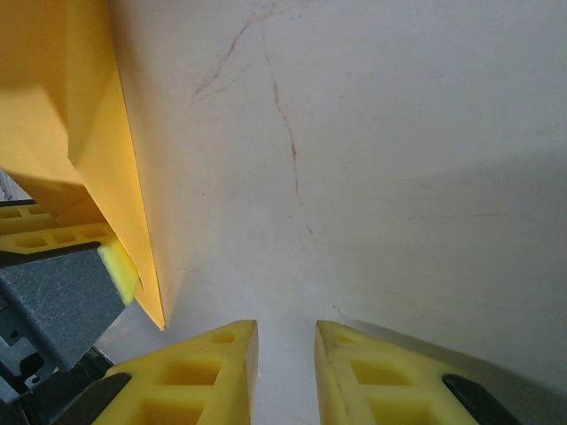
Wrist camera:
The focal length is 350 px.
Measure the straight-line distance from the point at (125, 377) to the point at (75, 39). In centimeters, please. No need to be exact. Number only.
13
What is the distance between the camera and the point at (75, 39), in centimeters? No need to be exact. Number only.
13
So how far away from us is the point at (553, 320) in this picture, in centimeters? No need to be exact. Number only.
6
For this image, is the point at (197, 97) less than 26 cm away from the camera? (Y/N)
Y
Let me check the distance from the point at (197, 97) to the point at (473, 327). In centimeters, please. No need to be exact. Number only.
10
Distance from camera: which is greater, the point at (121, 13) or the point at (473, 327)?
point at (121, 13)
